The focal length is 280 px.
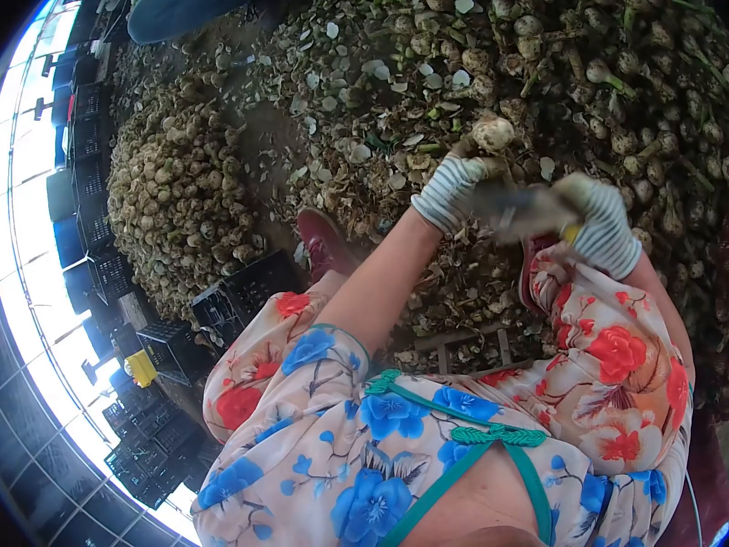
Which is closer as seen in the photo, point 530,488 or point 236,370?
point 530,488

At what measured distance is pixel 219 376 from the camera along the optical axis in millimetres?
323

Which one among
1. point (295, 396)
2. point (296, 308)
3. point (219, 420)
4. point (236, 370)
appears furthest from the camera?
point (296, 308)

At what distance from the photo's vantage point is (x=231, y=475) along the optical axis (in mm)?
134

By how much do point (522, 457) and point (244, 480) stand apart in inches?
7.36

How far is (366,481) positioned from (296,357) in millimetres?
156

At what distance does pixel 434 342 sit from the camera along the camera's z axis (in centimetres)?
63.8

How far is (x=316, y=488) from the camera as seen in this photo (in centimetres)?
13.1

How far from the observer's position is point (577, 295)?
24.0 centimetres

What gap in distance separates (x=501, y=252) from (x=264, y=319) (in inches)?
18.24

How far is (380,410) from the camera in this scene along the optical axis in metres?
0.204

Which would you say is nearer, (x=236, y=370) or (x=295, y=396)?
(x=295, y=396)

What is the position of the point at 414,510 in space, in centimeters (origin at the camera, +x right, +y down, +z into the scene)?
(2.8, 14.9, 12.6)

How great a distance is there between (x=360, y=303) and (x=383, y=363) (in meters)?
0.472

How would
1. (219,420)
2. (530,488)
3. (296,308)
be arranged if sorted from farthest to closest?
1. (296,308)
2. (219,420)
3. (530,488)

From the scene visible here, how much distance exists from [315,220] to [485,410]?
49.4 centimetres

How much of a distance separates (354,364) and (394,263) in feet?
0.387

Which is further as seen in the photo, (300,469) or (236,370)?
(236,370)

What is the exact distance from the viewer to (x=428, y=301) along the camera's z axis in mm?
608

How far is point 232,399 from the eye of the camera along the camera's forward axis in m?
0.293

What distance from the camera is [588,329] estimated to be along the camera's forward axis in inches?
7.07

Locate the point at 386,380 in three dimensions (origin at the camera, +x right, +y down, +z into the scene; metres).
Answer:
(0.019, 0.095, 0.237)

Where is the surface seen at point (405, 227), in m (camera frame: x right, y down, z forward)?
(0.046, -0.051, 0.310)
